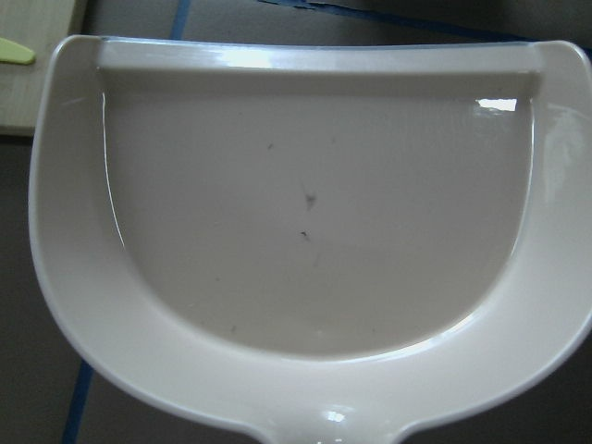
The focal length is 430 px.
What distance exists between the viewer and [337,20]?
36.8 centimetres

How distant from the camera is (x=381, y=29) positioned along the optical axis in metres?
0.367

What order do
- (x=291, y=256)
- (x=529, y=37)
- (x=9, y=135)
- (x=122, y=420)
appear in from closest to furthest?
(x=291, y=256) < (x=122, y=420) < (x=9, y=135) < (x=529, y=37)

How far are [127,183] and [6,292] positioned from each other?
0.626 ft

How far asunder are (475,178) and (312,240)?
3.33 inches

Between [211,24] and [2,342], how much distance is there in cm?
29.9

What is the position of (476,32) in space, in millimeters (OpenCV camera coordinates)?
(154, -164, 367)

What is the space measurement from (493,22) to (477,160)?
230 millimetres

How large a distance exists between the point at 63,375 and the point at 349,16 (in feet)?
1.195

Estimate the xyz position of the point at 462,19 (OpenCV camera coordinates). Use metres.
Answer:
(0.142, -0.176, 0.369)

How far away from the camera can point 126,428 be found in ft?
1.005

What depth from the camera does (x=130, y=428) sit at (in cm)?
30.6

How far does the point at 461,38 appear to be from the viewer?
36.6cm

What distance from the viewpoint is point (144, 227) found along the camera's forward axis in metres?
0.207

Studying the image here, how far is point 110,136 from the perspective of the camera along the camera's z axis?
213 mm

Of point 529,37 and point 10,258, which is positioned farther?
point 529,37

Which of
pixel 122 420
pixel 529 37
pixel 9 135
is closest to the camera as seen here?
pixel 122 420

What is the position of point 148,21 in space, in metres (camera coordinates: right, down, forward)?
(-0.125, -0.172, 0.364)

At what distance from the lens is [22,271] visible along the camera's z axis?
1.067 ft

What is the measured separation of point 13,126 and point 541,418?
1.489 ft

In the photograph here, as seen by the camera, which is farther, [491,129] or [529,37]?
[529,37]

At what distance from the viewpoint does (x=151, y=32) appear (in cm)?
36.2

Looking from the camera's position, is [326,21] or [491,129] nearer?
[491,129]
